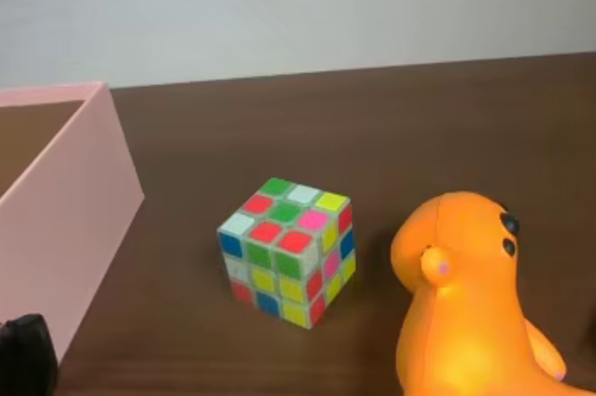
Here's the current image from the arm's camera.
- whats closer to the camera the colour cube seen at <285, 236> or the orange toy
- the orange toy
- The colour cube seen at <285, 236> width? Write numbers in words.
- eighty-five millimetres
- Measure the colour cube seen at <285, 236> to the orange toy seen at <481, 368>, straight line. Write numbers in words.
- one hundred twenty-one millimetres
